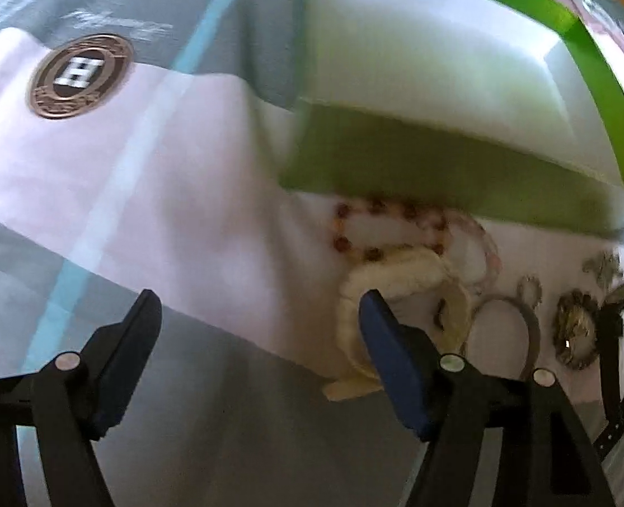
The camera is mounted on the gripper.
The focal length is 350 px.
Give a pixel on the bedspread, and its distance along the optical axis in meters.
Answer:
46,208, 0.143 m
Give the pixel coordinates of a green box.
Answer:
437,162
